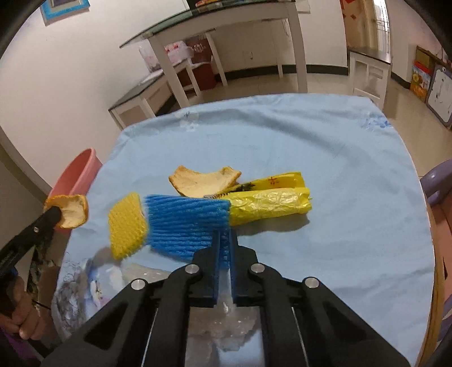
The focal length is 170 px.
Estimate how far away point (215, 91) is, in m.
1.567
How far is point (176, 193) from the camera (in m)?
0.195
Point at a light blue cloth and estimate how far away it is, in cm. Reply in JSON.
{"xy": [363, 238], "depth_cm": 10.3}
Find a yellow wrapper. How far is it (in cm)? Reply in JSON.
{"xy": [248, 205], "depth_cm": 13.1}
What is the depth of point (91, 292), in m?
0.144
